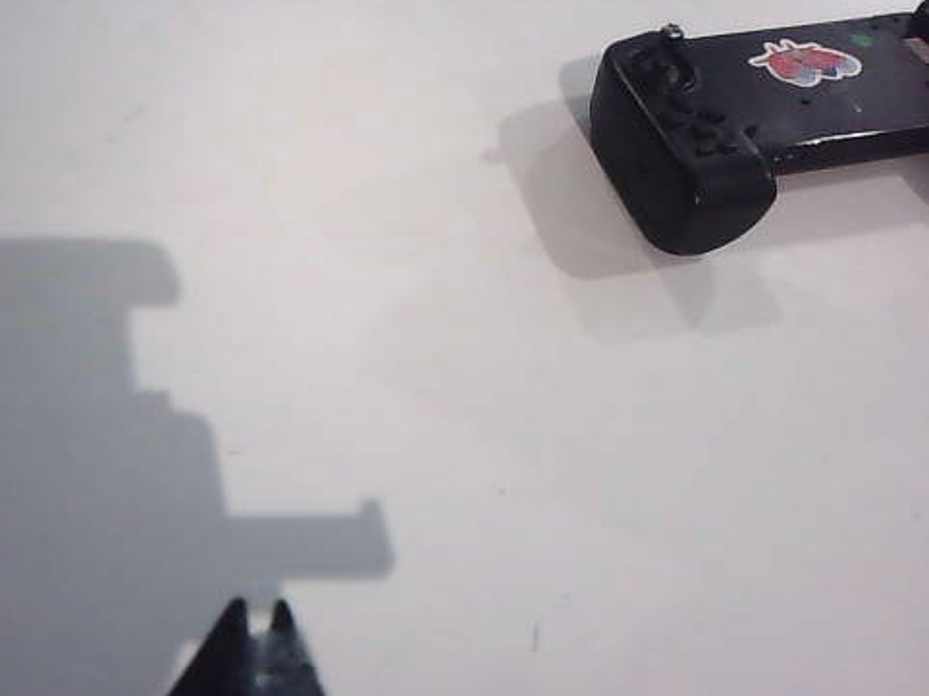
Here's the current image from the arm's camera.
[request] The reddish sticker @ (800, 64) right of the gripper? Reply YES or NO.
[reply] YES
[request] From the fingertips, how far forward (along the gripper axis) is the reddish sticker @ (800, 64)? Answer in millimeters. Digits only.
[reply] 341
